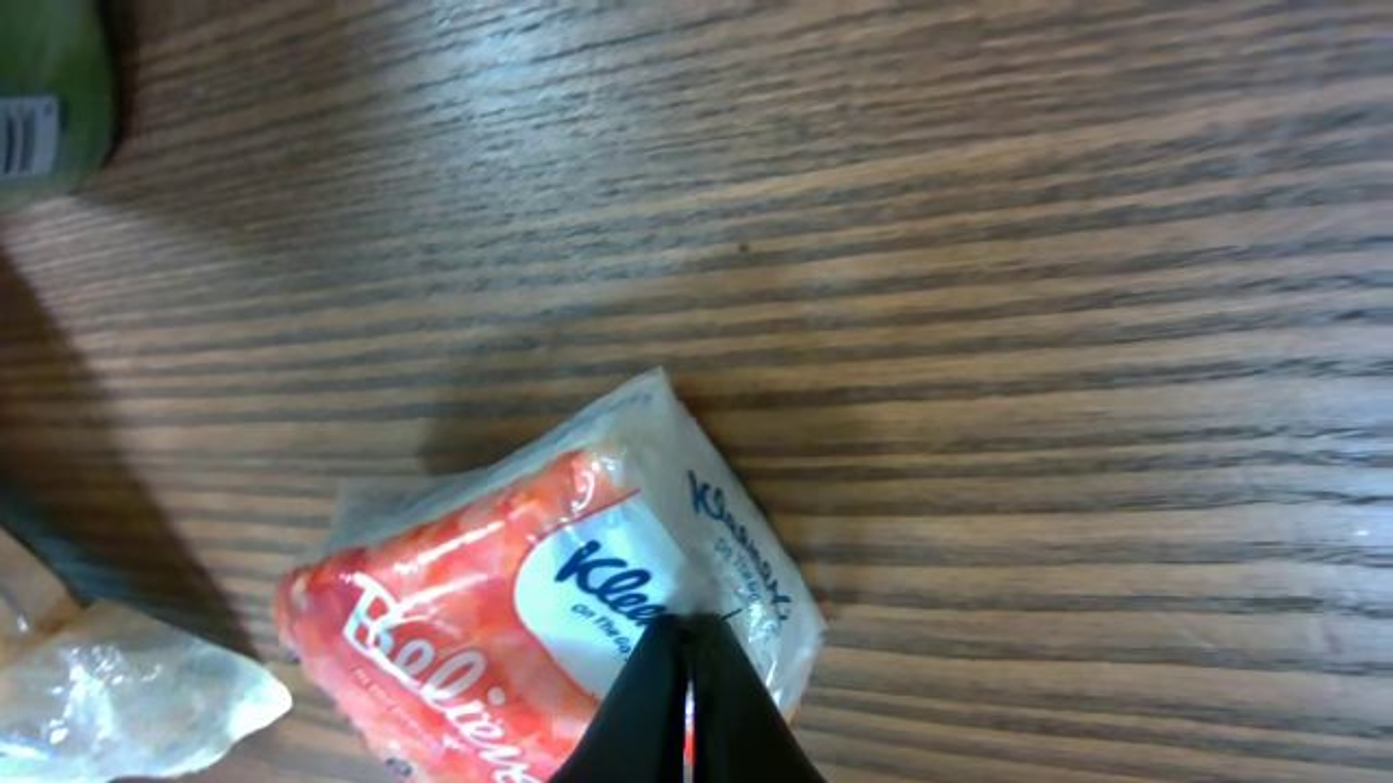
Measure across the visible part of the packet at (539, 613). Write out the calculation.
Actual size ≈ 7.1 cm
Edges: (332, 694), (766, 525)
Apparent size = √((766 − 332)² + (694 − 525)²) = 466 px
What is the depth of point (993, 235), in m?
0.08
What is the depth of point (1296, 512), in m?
0.08
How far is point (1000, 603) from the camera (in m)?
0.10
